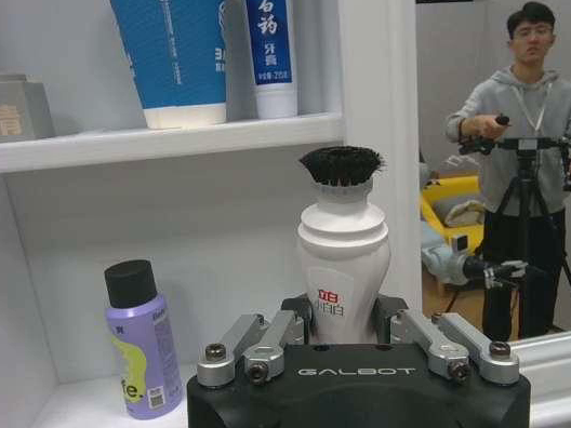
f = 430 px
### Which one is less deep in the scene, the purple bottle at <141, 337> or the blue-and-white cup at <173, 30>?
blue-and-white cup

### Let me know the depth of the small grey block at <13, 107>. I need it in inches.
11.4

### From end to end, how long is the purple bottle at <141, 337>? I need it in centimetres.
12.4

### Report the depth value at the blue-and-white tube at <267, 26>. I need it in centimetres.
29.3

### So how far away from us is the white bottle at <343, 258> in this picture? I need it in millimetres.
176

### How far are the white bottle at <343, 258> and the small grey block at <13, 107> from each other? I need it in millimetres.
262

